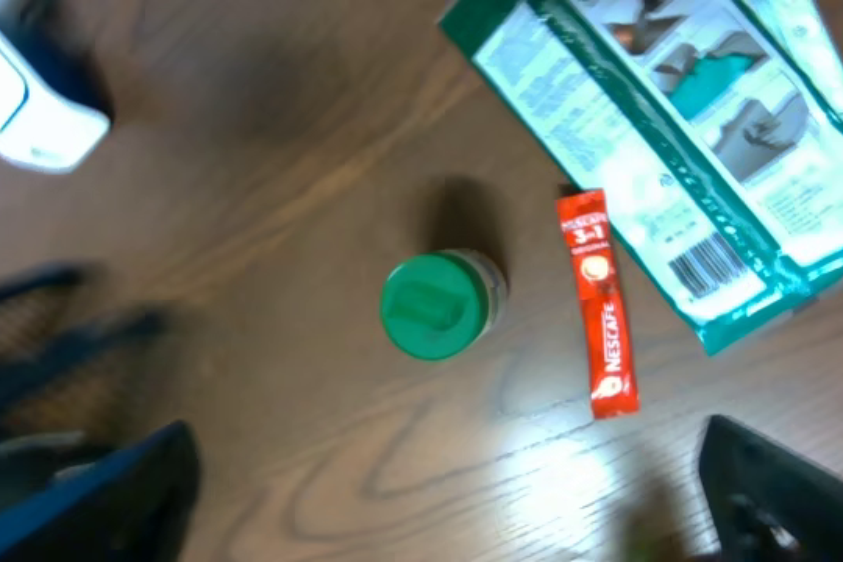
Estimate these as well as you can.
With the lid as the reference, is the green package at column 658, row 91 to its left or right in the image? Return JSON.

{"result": "right"}

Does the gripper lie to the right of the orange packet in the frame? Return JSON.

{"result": false}

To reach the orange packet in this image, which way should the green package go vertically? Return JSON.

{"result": "down"}

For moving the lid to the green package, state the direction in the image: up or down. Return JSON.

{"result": "up"}

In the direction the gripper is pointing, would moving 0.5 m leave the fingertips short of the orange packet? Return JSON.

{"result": false}

